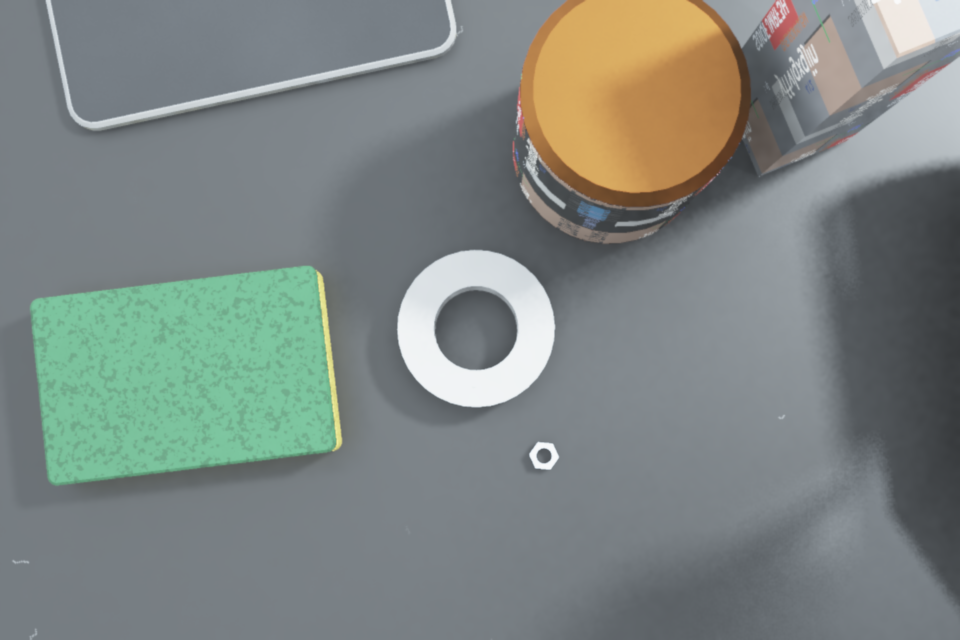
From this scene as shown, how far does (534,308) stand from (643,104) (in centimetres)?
11.3

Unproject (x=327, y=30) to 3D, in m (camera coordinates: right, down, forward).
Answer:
(-0.059, -0.112, 0.574)

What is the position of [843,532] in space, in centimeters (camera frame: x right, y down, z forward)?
(14.0, 8.2, 57.0)

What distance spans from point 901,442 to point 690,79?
187mm

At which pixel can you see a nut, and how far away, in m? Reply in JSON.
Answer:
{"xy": [550, 462], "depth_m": 0.566}

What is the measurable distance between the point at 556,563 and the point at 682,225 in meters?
0.140

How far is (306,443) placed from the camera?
0.547 meters

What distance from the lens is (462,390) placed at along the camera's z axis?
554mm

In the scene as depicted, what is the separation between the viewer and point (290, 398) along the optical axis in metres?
0.548

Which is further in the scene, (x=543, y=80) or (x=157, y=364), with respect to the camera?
(x=157, y=364)

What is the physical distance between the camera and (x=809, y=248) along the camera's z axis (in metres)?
0.577

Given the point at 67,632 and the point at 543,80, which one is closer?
the point at 543,80

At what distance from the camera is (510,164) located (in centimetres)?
57.9

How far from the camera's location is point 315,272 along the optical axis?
55.2cm

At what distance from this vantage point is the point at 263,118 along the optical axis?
58.0 cm

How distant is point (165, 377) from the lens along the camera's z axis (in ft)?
1.800

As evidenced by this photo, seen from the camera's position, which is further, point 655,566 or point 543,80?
point 655,566

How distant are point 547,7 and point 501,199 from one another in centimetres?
7.8
